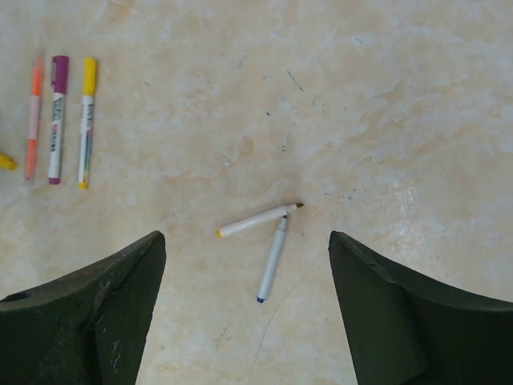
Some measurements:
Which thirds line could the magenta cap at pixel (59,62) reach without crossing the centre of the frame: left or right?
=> Left.
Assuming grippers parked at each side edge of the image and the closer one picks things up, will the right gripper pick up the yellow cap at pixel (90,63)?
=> No.
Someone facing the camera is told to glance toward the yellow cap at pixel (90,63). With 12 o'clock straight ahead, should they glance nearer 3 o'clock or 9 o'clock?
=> 3 o'clock.
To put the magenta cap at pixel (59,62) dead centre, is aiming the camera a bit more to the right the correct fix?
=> No.
